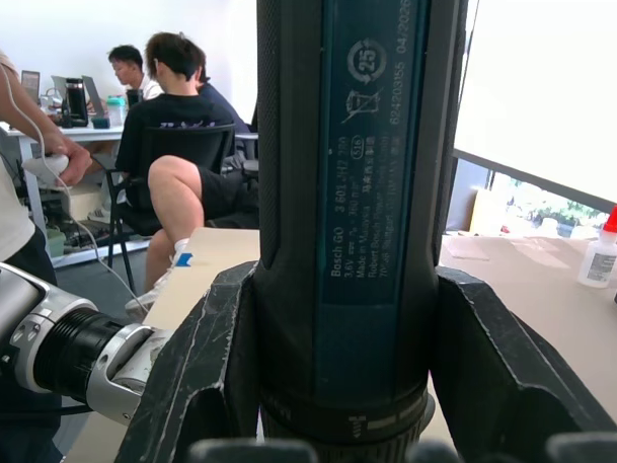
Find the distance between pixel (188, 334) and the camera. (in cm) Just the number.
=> 6.5
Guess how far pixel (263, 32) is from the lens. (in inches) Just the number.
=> 2.5
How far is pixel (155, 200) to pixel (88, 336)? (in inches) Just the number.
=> 40.6
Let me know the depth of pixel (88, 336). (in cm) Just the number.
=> 26.2
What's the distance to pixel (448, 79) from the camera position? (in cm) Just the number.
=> 6.2
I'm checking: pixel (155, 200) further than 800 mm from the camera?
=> yes
